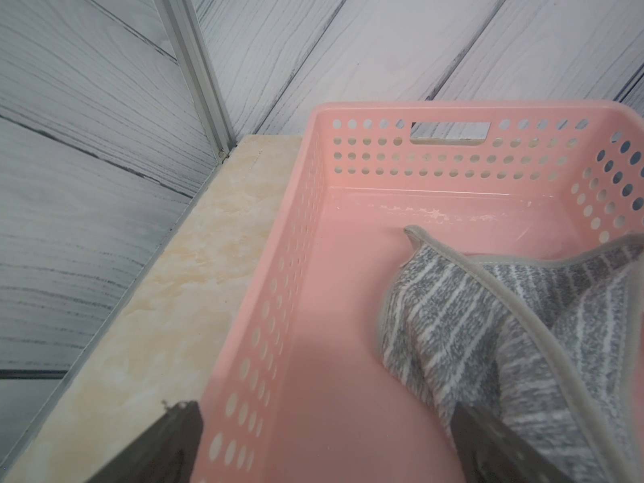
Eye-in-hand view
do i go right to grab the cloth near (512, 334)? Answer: Yes
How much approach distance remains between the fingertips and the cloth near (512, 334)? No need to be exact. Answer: Around 5 centimetres
